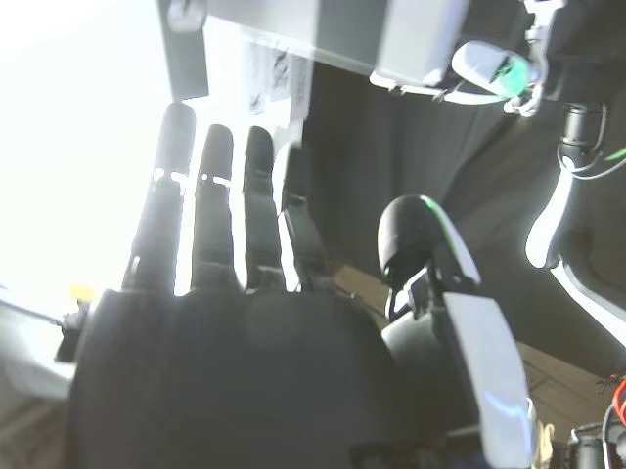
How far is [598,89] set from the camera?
1.243 ft

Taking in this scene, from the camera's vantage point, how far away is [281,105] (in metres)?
0.291

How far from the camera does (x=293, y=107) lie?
30.9cm

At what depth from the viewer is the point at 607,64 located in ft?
1.198

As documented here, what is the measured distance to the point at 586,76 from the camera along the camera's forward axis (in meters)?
0.372

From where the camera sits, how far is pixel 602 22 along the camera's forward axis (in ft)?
1.524

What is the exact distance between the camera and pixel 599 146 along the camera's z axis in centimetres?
41.4
